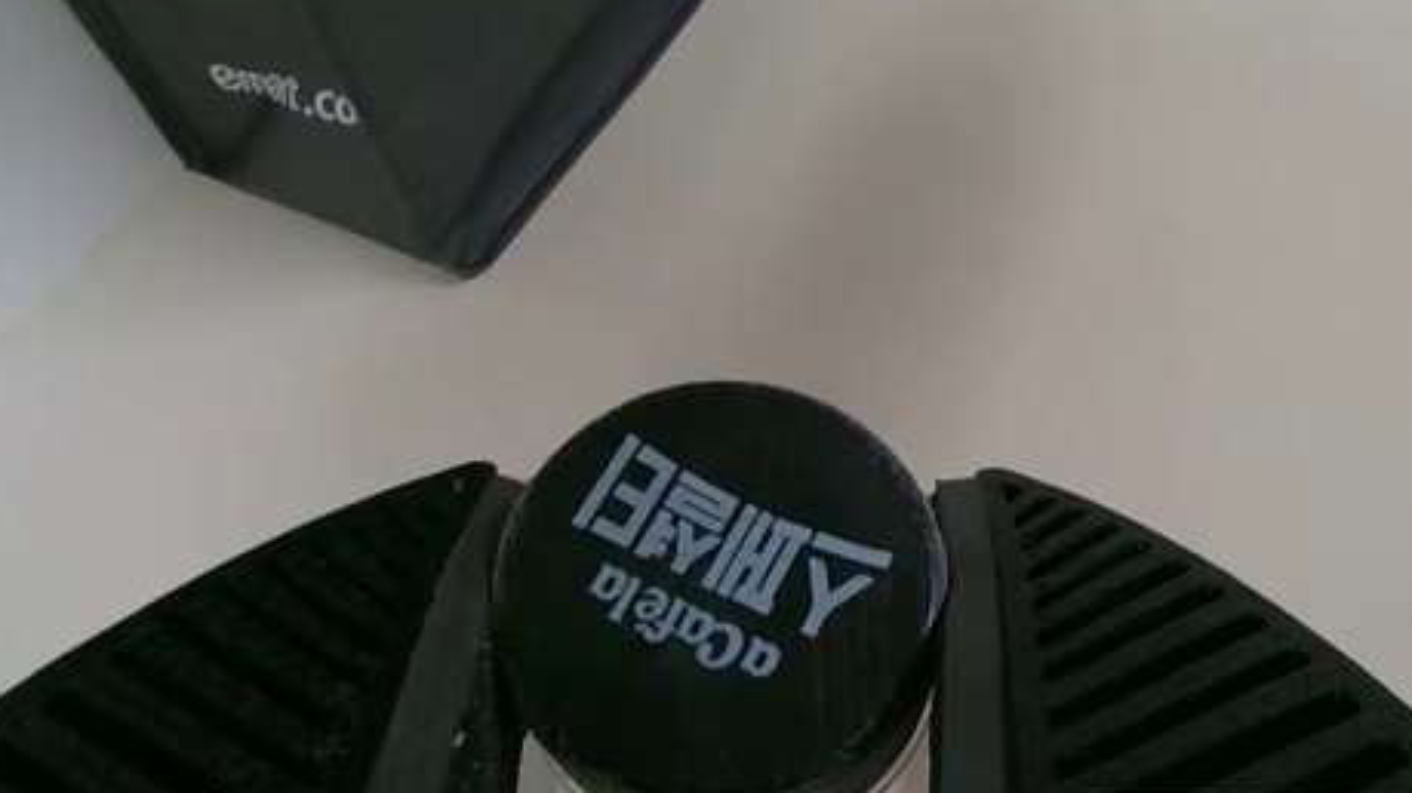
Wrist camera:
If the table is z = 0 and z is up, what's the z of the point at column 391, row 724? 0.232 m
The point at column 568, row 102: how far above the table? 0.017 m
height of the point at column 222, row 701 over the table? 0.233 m
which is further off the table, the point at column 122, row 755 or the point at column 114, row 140 The point at column 122, row 755
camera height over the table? 0.316 m
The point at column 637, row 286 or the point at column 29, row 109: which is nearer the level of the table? The point at column 637, row 286
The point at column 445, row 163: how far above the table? 0.037 m
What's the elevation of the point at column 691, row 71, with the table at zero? 0.000 m
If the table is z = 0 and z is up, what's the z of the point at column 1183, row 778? 0.230 m
